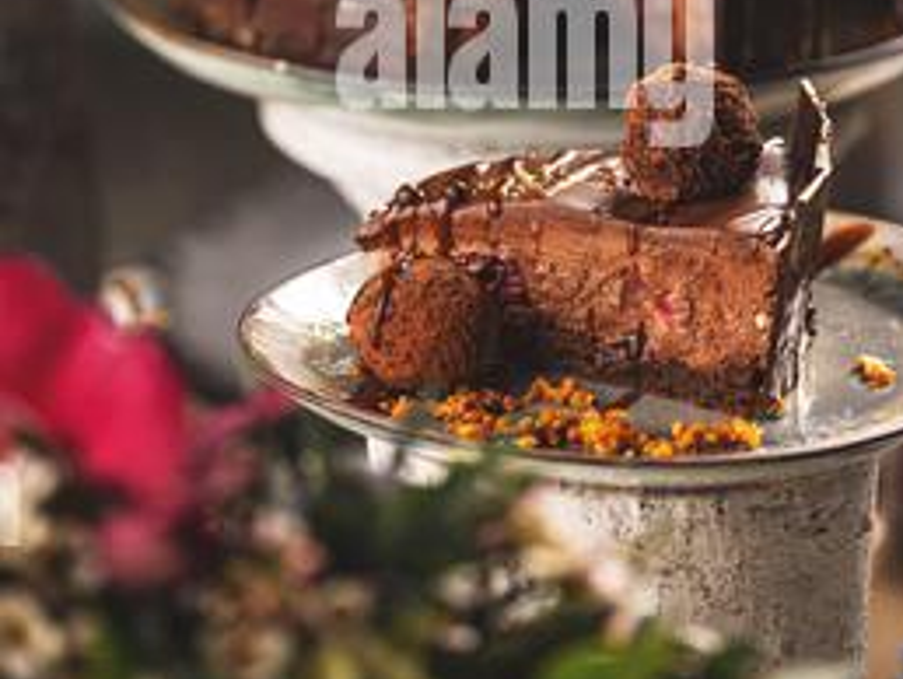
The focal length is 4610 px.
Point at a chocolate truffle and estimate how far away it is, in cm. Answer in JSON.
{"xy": [425, 323], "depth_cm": 92.7}
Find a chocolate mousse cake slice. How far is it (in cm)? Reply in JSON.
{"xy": [642, 250], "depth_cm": 94.2}
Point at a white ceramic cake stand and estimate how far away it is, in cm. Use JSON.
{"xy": [470, 138], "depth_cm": 113.9}
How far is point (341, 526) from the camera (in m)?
0.756
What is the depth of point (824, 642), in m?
0.938
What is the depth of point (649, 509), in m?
0.920
